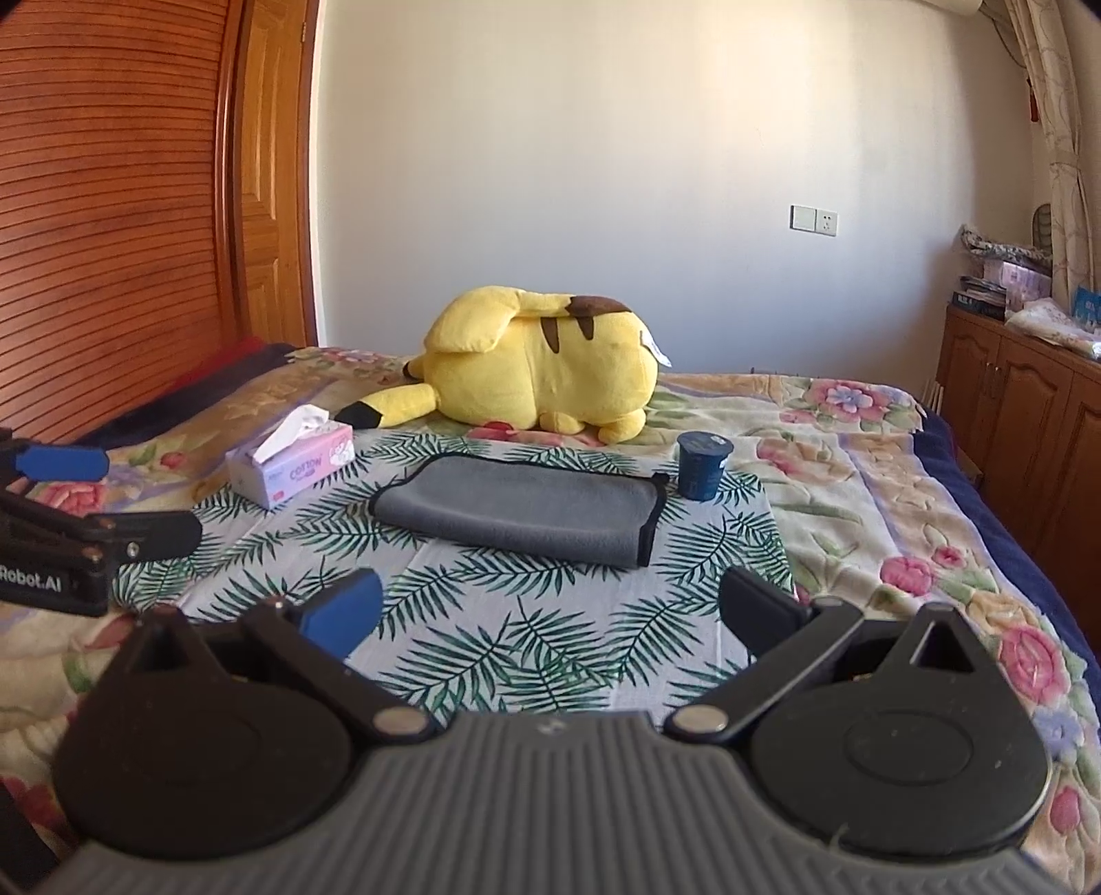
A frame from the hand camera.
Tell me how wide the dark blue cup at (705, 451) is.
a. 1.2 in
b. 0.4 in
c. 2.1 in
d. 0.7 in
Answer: c
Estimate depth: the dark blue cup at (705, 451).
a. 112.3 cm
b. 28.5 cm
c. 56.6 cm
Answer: c
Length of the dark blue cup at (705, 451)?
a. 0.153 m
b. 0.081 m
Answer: b
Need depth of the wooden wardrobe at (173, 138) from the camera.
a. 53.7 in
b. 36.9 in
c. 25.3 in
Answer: c
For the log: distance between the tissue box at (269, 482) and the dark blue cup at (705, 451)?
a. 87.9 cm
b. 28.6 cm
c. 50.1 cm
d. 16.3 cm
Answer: c
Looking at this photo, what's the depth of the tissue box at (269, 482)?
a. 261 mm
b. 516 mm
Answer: b
